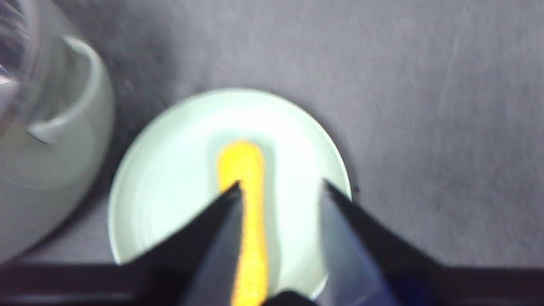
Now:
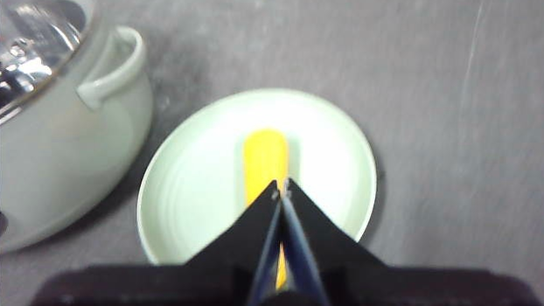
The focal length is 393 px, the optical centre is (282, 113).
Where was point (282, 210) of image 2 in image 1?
on the gripper
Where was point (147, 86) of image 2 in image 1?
[106, 86]
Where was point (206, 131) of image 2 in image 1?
[176, 132]
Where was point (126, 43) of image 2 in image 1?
[78, 54]
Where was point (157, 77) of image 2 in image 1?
[114, 50]
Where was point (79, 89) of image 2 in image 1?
[31, 129]
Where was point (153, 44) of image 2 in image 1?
[105, 1]
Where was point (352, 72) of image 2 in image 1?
[331, 61]
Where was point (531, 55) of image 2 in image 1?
[513, 55]
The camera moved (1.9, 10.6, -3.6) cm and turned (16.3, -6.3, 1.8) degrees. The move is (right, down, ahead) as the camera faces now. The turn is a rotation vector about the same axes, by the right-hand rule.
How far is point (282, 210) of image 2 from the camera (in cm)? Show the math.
In image 1: it moves with the camera, so can't triangulate
Depth ≈ 11.1 cm
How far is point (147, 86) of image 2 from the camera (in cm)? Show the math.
In image 1: (106, 86)
Lens distortion: small
Without the rotation = (106, 86) rotated by (-16.3, 6.3, -1.8) degrees = (154, 203)
Parallax in y = 203 - 86 = 117 px
Pixels from centre = 203 - 113 = 90 px
Depth = (focal length × move down - pixels from centre × move ahead) / parallax = (393 × 10.6 - 90 × (-3.6)) / 117 = (4165.8 - (-324)) / 117 = 4489.8 / 117 = 38.4 cm
